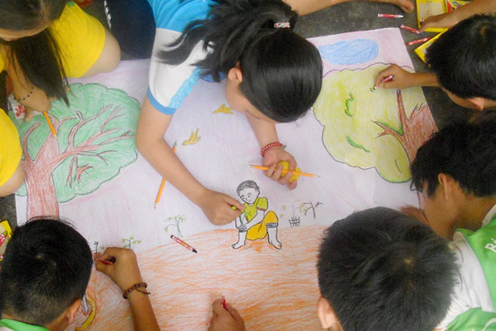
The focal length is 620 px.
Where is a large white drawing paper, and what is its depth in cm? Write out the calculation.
Location: (222, 162)
Endpoints: (20, 221), (429, 134)
Apparent size = sqrt((429 - 20)^2 + (221 - 134)^2) = 418 px
Physical size ≈ 86.5 cm
Depth = focal length * physical size / apparent size = 620 * 86.5 / 418 = 128.3 cm
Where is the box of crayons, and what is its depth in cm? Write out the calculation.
Location: (434, 8)
Endpoints: (415, 14), (466, 1)
Apparent size = sqrt((466 - 415)^2 + (14 - 1)^2) = 53 px
Physical size ≈ 13.3 cm
Depth = focal length * physical size / apparent size = 620 * 13.3 / 53 = 155.6 cm
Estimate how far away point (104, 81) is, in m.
1.354
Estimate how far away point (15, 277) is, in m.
0.971
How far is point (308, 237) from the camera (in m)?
1.256
